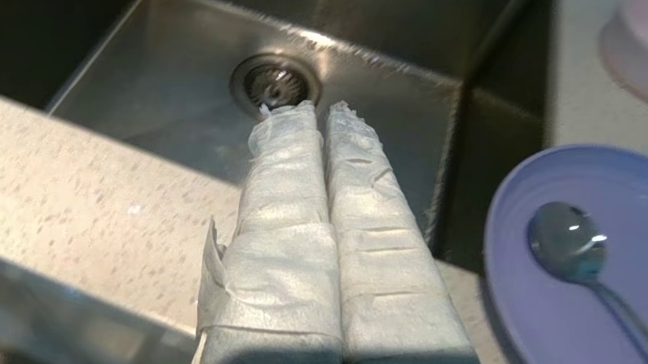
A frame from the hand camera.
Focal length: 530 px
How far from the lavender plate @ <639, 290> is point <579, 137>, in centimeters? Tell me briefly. approx 12.7 cm
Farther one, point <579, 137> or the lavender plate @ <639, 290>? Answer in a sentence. My answer is point <579, 137>.
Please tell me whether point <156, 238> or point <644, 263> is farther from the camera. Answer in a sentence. Point <644, 263> is the more distant one.
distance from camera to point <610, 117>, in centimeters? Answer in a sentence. The depth is 44.6 cm.
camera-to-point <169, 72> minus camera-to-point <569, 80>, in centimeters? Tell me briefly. About 15.9 cm.
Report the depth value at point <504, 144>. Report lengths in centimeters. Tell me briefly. Roughly 49.4 cm from the viewpoint.
